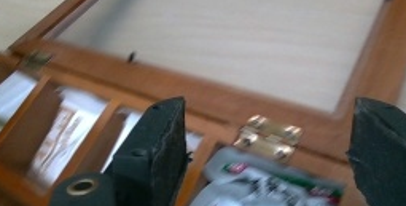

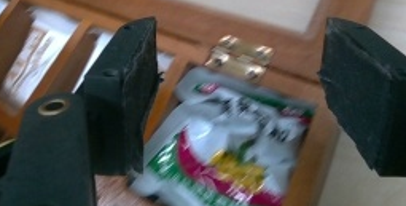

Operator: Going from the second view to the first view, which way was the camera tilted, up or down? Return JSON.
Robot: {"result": "up"}
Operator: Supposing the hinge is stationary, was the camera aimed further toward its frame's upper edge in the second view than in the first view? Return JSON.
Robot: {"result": "no"}
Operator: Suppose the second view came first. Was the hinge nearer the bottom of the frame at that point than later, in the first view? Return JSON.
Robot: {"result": "no"}
